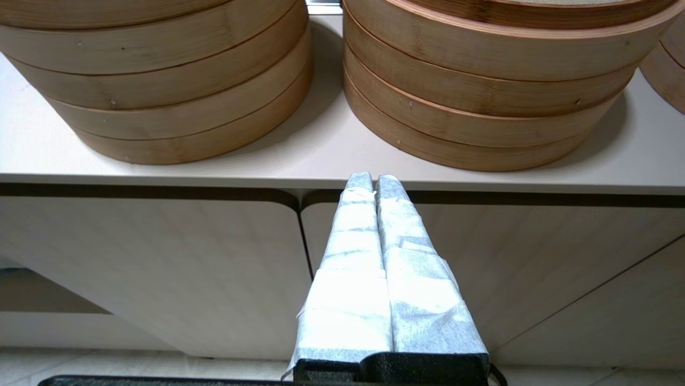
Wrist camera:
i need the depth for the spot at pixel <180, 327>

Somewhere near 34.8 inches.

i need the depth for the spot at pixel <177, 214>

Somewhere near 15.2 inches.

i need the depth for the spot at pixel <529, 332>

Somewhere near 31.6 inches.

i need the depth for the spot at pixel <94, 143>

Somewhere near 12.9 inches.

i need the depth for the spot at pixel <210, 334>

Somewhere near 37.4 inches.

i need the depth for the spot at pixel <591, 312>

Somewhere near 25.8 inches.

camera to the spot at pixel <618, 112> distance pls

It's roughly 14.2 inches from the lens.

